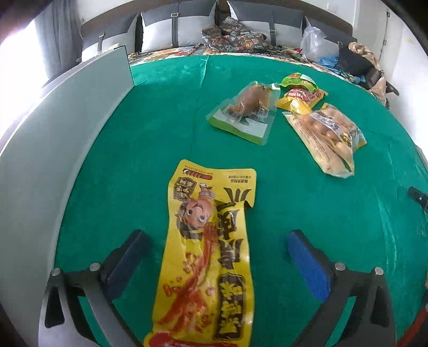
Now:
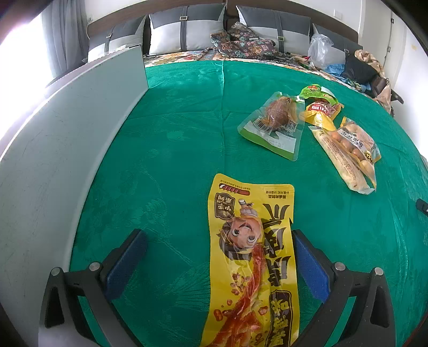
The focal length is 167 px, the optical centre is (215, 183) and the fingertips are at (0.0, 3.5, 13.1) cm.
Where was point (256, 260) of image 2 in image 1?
[207, 240]
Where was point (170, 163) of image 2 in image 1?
[144, 151]
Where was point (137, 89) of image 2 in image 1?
[122, 86]
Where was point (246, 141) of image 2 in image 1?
[215, 128]
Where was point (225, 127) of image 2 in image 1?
[196, 117]
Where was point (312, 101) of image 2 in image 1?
[290, 89]
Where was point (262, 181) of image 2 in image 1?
[227, 166]
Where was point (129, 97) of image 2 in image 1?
[114, 94]
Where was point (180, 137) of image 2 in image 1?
[156, 128]
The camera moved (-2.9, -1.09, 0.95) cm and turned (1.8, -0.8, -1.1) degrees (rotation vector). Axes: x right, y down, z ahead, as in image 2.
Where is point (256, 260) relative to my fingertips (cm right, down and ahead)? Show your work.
Match in image 1: (207, 240)
Lens distortion: too large to triangulate
Depth by eye ≈ 9.2 cm
Right of the camera ≈ 2.5 cm
Down from the camera ≈ 4.7 cm
From the fingertips = (right, down, depth) − fingertips = (2.5, 4.7, 9.2) − (0.0, 3.5, 13.1) = (2.5, 1.2, -3.9) cm
Between the fingers? maybe
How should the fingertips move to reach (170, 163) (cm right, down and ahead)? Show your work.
Match in image 1: (144, 151)
Lens distortion: too large to triangulate
Depth by eye ≈ 15.4 cm
Right of the camera ≈ -4.3 cm
Down from the camera ≈ -1.9 cm
From the fingertips = (right, down, depth) − fingertips = (-4.3, -1.9, 15.4) − (0.0, 3.5, 13.1) = (-4.3, -5.4, 2.3) cm
Between the fingers? no
